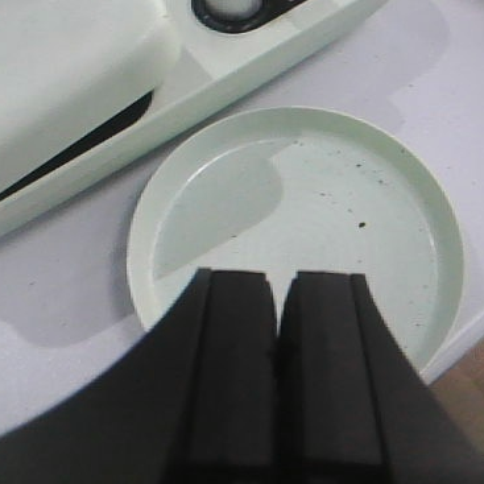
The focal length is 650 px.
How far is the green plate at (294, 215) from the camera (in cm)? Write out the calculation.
Physical size ≈ 18.5 cm
Edge pixels: (138, 205), (461, 251)
Apparent size = √((461 - 138)² + (251 - 205)²) = 326 px
Distance from the camera = focal length × physical size / apparent size = 650 × 18.5 / 326 = 36.9 cm
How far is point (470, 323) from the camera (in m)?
0.36
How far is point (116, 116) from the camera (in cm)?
34.6
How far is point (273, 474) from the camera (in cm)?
7.1
